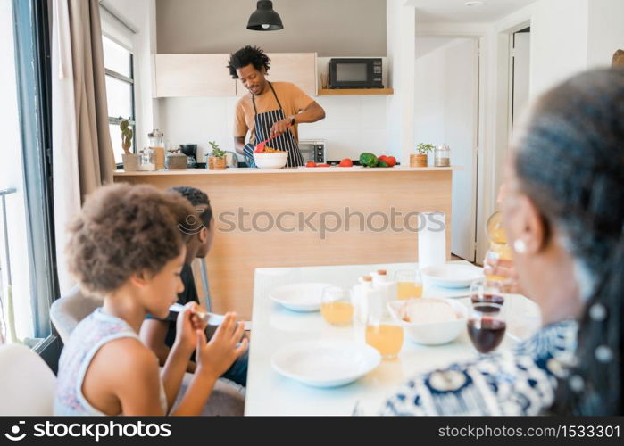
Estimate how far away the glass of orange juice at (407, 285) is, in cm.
163.4
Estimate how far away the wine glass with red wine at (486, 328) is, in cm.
121.2
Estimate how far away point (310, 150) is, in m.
5.480
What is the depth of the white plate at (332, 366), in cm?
122.5
